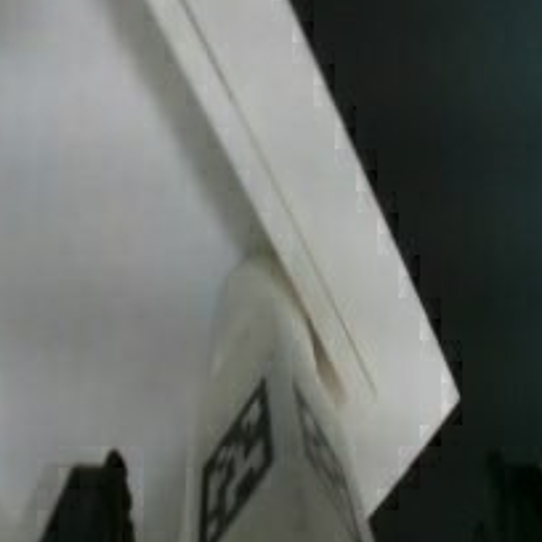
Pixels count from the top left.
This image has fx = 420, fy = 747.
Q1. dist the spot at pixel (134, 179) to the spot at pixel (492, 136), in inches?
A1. ~5.0 inches

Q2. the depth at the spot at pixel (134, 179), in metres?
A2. ~0.144 metres

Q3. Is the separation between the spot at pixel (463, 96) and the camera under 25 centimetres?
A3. Yes

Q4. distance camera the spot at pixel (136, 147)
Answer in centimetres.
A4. ~14.2 centimetres

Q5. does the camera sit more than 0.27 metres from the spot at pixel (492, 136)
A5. No

